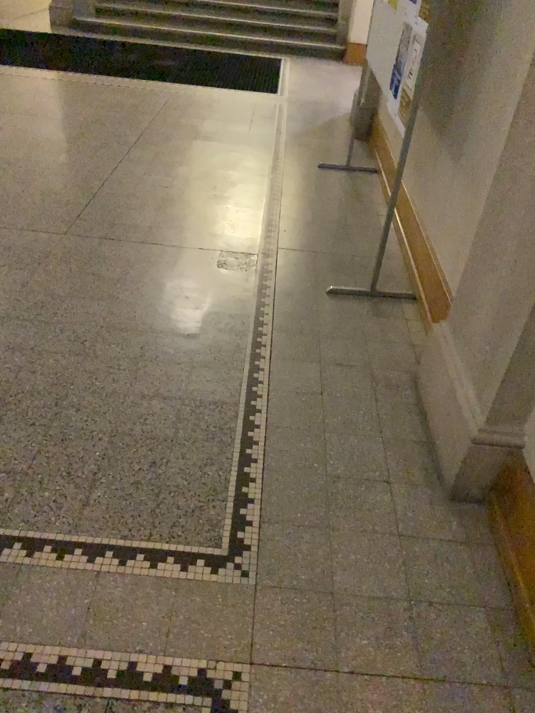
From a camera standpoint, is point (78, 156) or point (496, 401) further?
point (78, 156)

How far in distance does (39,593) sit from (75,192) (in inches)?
106

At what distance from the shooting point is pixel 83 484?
1745 mm

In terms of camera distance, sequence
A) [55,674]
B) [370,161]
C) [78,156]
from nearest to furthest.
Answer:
[55,674] < [78,156] < [370,161]

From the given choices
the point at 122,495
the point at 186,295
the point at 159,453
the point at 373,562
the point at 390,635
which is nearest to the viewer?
the point at 390,635

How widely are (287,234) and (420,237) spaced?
2.68 ft

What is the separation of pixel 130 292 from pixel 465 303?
147 cm

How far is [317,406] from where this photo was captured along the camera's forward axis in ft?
6.99

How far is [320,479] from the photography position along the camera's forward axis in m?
1.84

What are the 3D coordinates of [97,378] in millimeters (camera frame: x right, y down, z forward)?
(-616, 109, 2150)

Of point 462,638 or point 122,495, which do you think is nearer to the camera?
point 462,638

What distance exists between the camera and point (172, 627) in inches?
55.6

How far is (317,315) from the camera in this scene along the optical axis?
2.66 meters

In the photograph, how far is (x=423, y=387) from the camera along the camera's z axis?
2.10 m

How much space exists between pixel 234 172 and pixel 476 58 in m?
1.95

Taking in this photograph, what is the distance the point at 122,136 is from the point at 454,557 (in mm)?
4029

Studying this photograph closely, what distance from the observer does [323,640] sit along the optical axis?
1417mm

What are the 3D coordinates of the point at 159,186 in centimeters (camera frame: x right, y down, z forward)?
(-68, -103, 374)

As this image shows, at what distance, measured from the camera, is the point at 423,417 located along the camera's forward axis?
6.88 ft

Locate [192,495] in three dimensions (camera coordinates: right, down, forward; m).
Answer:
(-0.22, 0.44, 1.75)

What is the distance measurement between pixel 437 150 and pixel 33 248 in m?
2.02

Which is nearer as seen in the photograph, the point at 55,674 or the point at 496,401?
the point at 55,674

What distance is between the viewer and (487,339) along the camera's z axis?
1.72m
